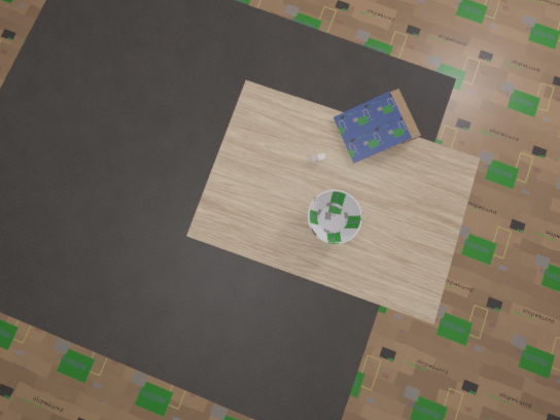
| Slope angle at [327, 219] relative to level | 0° |
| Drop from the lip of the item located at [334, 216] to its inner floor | 42 millimeters |
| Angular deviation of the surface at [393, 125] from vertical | 76° |
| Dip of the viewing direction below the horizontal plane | 84° |
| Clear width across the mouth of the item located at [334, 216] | 107 millimeters |
